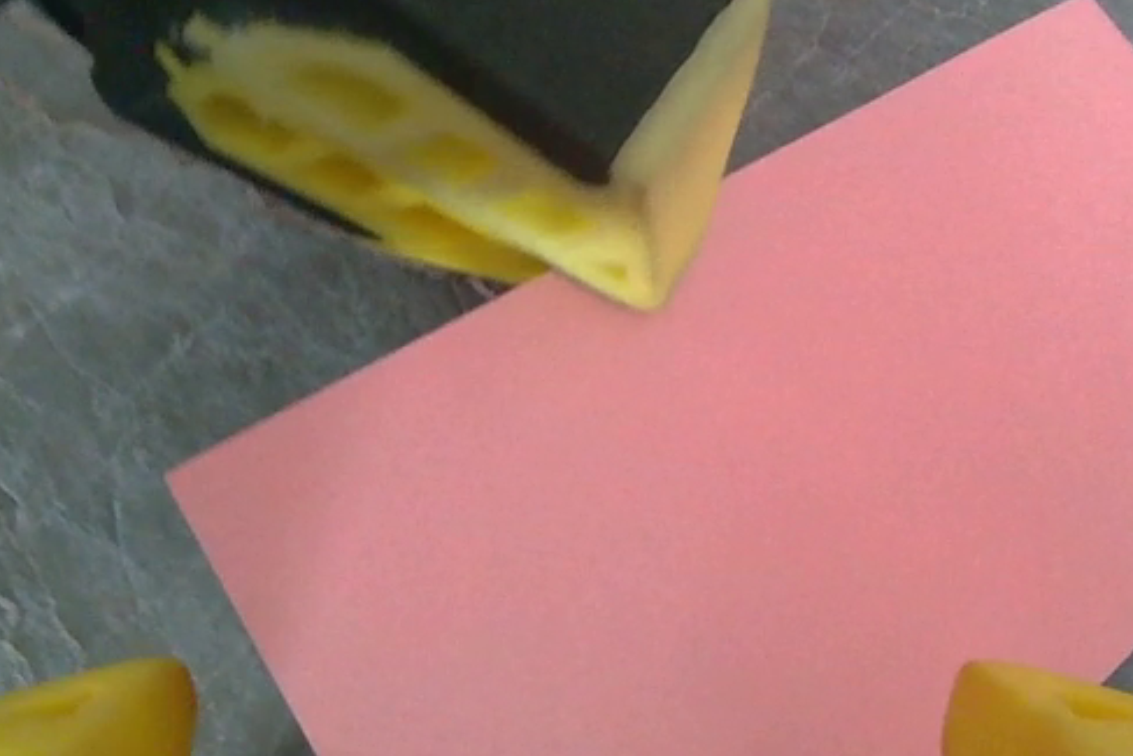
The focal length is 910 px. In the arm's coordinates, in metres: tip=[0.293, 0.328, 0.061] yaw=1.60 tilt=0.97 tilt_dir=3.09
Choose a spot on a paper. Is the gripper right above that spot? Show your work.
Paper: at (617, 596)
Going straight down, the gripper lands at: (550, 737)
Gap right in the picture ≈ 0.009 m
Gap up in the picture ≈ 0.018 m
Picture right, in the arm's axes = (cos(yaw), sin(yaw)) = (cos(1.60), sin(1.60)) = (-0.029, 1.000)
Picture up, in the arm's axes = (-sin(yaw), cos(yaw)) = (-1.000, -0.029)
Move = gap right * picture right + gap up * picture up = 0.009 * (-0.029, 1.000) + 0.018 * (-1.000, -0.029) = (-0.018, 0.008) m
New position = tip + move = (0.293, 0.328) + (-0.018, 0.008) = (0.275, 0.336) m
Length of the move = sqrt((-0.018)^2 + 0.008^2) = 0.01970 m
Lined up (within 0.02 m)? 0.01970 < 0.02, so yes
